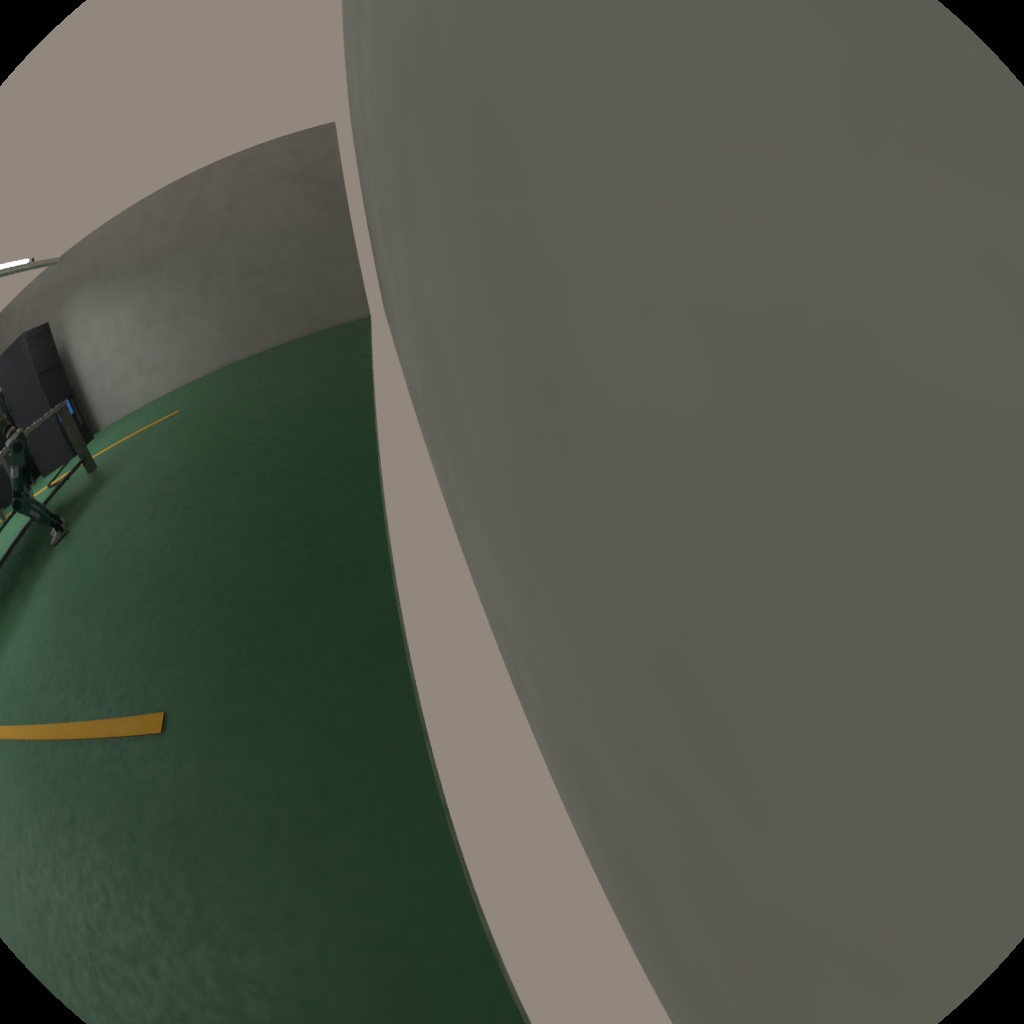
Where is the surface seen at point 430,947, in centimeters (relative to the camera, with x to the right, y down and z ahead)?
(-14.2, 76.0, 39.0)

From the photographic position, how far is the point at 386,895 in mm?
472

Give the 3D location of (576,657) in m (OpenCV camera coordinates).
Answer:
(0.037, 0.083, 0.217)

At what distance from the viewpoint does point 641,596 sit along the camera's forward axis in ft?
0.384

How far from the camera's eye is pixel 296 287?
4603mm

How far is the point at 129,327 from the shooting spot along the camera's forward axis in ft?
12.160

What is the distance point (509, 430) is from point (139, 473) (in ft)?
11.427

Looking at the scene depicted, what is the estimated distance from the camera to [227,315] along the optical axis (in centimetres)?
439.7

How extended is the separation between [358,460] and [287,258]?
4.947 meters

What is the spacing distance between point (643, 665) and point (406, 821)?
76.3 centimetres

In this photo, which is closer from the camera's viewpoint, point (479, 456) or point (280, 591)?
point (479, 456)

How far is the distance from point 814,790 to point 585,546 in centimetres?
11.6

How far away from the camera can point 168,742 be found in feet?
2.235

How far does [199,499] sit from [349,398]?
114.7 centimetres

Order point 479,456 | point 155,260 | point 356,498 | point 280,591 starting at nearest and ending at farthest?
1. point 479,456
2. point 280,591
3. point 356,498
4. point 155,260

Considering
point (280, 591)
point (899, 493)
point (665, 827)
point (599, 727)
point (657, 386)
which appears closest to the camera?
point (899, 493)

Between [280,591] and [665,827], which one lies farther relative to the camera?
[280,591]

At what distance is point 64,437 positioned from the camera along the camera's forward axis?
10.481ft

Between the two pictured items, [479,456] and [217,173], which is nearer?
[479,456]

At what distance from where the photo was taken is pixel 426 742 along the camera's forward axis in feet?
2.440

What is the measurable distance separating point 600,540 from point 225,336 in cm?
673.8

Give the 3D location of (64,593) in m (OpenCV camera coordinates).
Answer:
(-2.442, 0.445, 1.163)

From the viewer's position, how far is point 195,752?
67.4 centimetres
